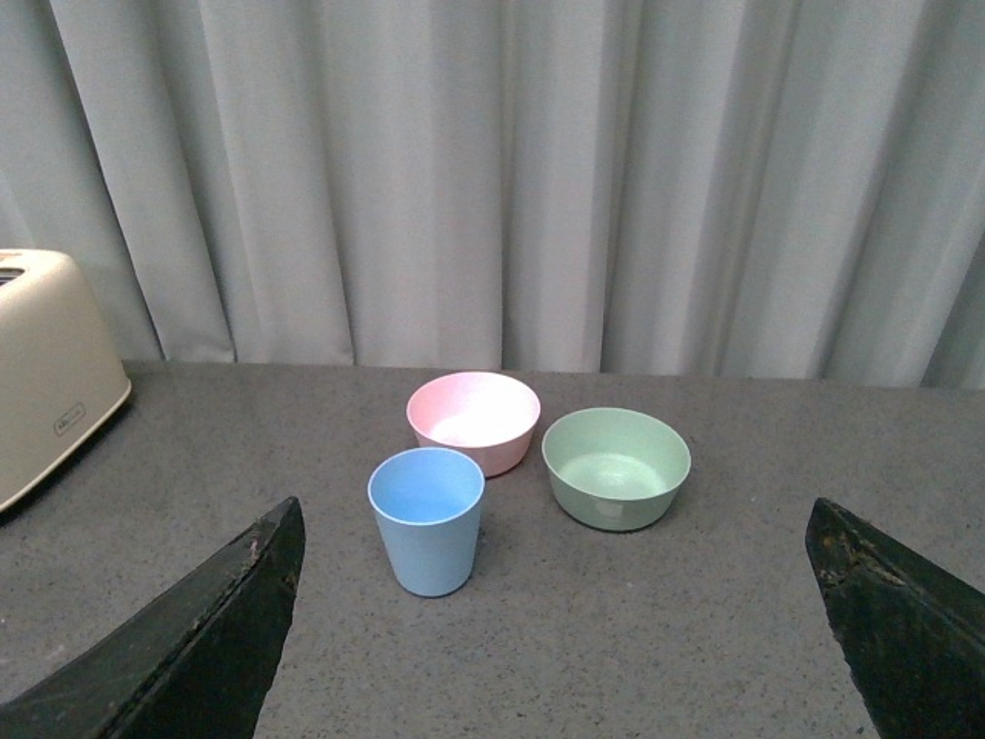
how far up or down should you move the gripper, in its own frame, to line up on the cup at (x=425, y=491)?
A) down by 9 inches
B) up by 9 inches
A
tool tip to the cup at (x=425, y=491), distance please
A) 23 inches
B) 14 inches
B
